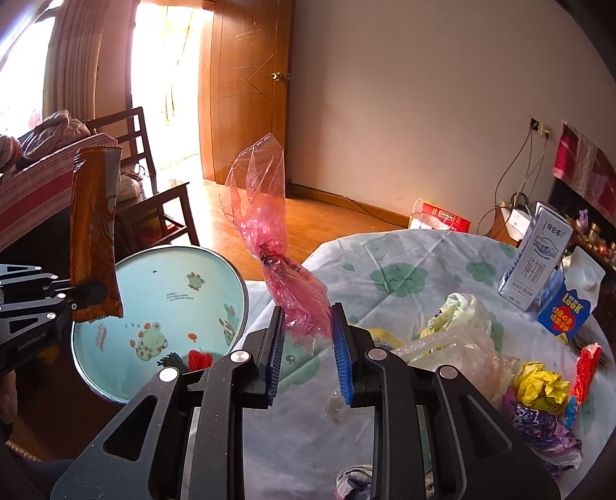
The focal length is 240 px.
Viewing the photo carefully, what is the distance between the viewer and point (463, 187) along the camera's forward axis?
4.207 ft

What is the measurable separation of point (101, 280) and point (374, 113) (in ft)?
5.431

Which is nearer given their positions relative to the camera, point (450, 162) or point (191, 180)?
point (450, 162)

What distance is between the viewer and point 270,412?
12.9 centimetres

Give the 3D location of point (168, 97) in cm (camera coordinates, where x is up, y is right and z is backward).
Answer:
(220.4, -194.3, -244.0)

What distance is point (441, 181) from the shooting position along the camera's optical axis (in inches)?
53.17

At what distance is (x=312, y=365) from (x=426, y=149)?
1.573 metres

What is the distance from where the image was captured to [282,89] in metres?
1.410

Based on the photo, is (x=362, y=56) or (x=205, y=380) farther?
(x=362, y=56)

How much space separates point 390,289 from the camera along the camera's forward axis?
23.3 cm

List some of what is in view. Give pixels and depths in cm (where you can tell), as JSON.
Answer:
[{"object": "red wrapper", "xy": [585, 369]}, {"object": "pink plastic bag", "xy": [270, 231], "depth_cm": 13.2}, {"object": "white milk carton", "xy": [535, 262]}, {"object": "purple wrapper", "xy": [539, 431]}]

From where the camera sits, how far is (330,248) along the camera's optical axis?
0.287 metres

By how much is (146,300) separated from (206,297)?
9.9 cm

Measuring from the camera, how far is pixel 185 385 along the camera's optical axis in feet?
0.213

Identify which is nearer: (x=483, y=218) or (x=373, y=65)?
(x=373, y=65)

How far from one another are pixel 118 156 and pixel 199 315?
0.286 m

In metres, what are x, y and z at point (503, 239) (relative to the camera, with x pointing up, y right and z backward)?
(0.076, 1.149, -1.013)

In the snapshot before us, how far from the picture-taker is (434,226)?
46.65 inches
